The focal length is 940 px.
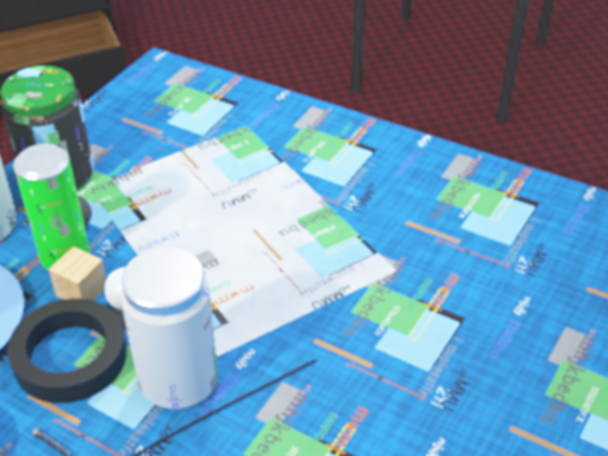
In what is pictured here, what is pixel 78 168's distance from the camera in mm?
1042

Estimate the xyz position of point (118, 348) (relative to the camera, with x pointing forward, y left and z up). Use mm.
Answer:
(857, 171, -111)

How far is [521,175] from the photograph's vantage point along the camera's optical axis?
1.074 meters

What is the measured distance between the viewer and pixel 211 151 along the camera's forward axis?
1.112 m

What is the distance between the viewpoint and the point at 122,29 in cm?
275.1

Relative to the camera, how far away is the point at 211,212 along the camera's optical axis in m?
1.032

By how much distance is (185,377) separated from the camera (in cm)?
80.3

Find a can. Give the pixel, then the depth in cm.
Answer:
(50, 202), 89.4 cm

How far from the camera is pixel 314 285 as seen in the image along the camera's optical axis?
95.0 centimetres

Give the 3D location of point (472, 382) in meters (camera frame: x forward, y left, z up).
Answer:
(0.860, -0.151, -0.139)

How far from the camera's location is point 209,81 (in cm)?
122.0
